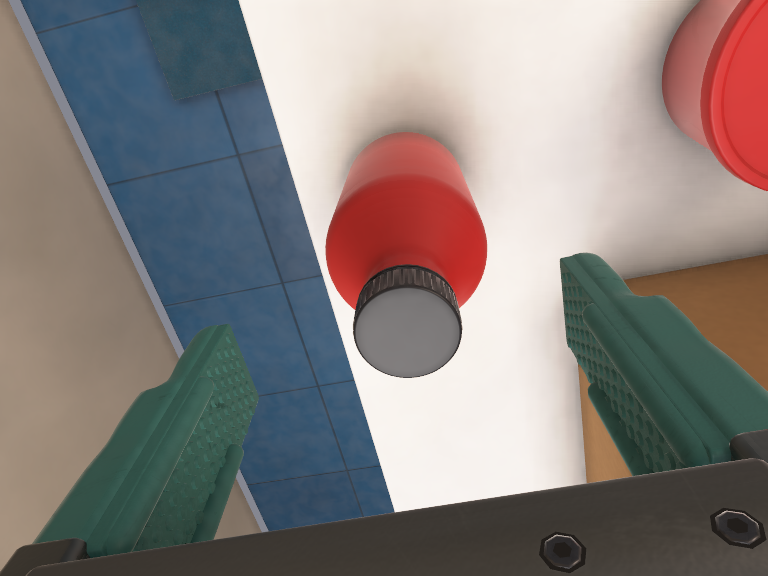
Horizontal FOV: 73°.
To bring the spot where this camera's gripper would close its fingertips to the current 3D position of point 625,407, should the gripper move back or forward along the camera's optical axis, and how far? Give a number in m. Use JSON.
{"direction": "back", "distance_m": 0.043}

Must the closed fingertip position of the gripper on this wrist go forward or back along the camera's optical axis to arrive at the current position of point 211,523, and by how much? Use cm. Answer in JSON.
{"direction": "back", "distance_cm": 3.8}

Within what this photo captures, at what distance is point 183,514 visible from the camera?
0.108m

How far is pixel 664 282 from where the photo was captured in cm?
34.3

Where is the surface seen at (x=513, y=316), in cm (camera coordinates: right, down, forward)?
(9.5, 2.1, 38.0)

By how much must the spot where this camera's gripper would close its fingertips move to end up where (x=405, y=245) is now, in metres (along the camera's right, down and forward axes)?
(0.004, -0.030, 0.053)

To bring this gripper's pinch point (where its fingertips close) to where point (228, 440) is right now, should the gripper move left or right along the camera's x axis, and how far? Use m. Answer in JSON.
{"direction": "left", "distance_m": 0.045}

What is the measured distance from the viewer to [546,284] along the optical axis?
368 millimetres

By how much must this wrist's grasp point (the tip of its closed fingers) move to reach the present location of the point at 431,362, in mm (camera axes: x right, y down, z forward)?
(12, 13, 31)

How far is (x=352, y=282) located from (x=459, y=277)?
0.046 meters

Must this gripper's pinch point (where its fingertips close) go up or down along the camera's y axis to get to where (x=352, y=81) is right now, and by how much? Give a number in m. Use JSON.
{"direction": "up", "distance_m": 0.137}

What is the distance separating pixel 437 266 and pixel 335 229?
0.172 feet

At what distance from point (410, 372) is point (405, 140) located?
0.513 ft

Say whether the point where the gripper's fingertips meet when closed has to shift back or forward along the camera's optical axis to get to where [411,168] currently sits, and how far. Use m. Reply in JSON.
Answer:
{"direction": "forward", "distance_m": 0.082}

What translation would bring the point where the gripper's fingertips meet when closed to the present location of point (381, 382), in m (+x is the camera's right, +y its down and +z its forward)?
(-0.006, 0.062, 0.257)

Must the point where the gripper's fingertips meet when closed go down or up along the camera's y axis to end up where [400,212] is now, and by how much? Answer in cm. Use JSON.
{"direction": "up", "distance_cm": 4.4}

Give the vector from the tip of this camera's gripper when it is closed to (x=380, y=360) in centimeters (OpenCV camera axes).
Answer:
(-0.6, 1.3, 3.1)

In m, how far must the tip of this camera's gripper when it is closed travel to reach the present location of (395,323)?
0.024

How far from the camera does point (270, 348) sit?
1285mm

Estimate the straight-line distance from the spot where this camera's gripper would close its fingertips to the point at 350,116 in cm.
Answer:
20.7
